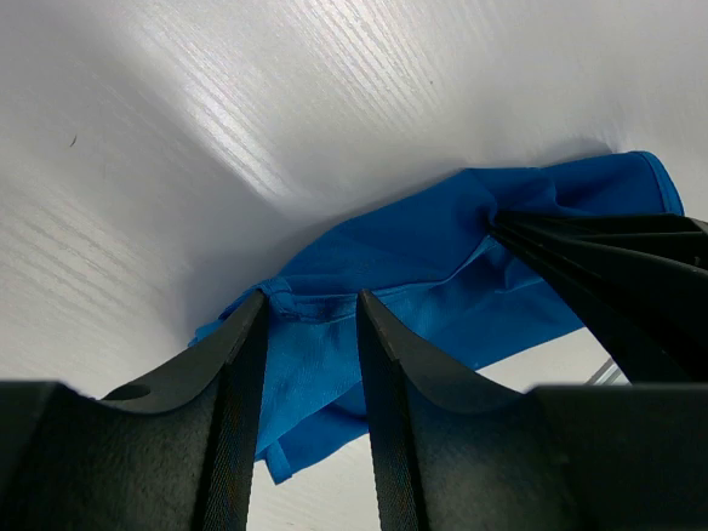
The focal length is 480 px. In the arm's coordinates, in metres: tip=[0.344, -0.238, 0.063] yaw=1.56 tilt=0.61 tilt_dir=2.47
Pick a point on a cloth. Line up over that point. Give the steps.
Cloth: at (423, 251)
Where the gripper would land: (262, 241)
Gap right in the image: about 0.062 m
Gap up in the image: about -0.006 m
Image right, in the arm's axes = (cos(yaw), sin(yaw)) = (cos(1.56), sin(1.56)) = (0.011, 1.000)
Image up, in the arm's axes = (-sin(yaw), cos(yaw)) = (-1.000, 0.011)
Move = gap right * image right + gap up * image up = 0.062 * (0.011, 1.000) + (-0.006) * (-1.000, 0.011) = (0.007, 0.062) m
New position = tip + move = (0.344, -0.238) + (0.007, 0.062) = (0.351, -0.176) m
Distance to move = sqrt(0.007^2 + 0.062^2) = 0.062 m
Lined up before the move (within 0.02 m)? 0.062 >= 0.02, so no
